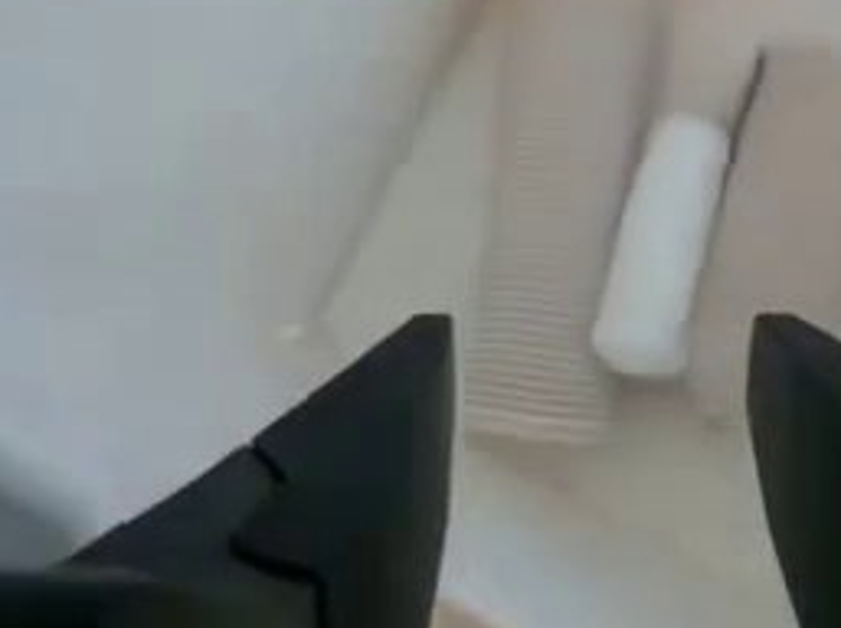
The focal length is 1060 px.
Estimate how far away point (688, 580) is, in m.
0.34
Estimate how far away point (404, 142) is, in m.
0.39
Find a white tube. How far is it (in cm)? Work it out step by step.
Location: (662, 246)
Endpoints: (634, 374), (689, 111)
Span in the image = √((689 − 634)² + (374 − 111)²) = 269 px
Real span ≈ 8.7 cm
Distance from the camera = focal length × real span ÷ span in the image = 1060 × 8.7 ÷ 269 = 34.3 cm
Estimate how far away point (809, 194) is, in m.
0.33
